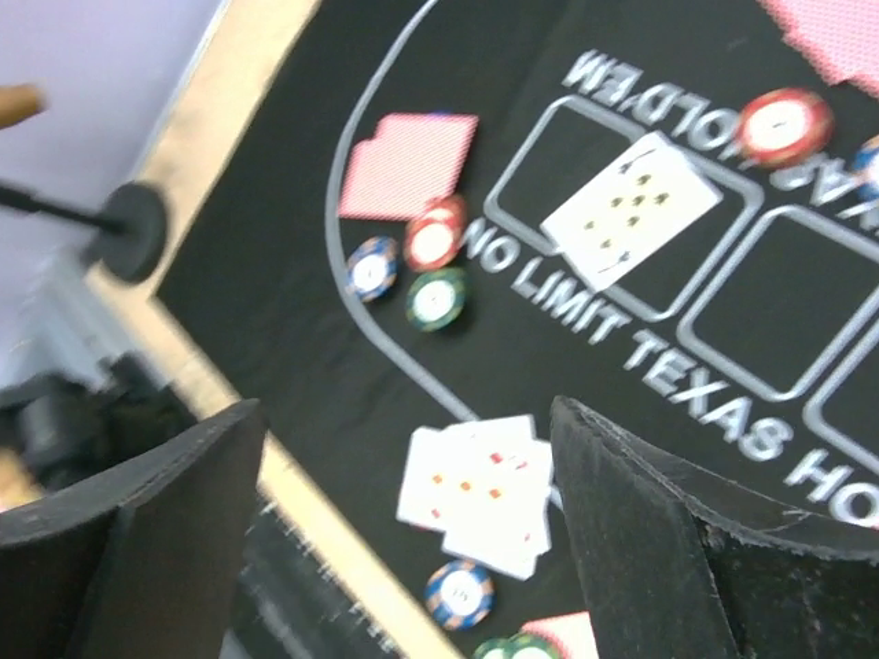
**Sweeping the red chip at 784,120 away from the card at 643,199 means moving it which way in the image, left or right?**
Right

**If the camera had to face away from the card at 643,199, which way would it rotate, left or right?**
Left

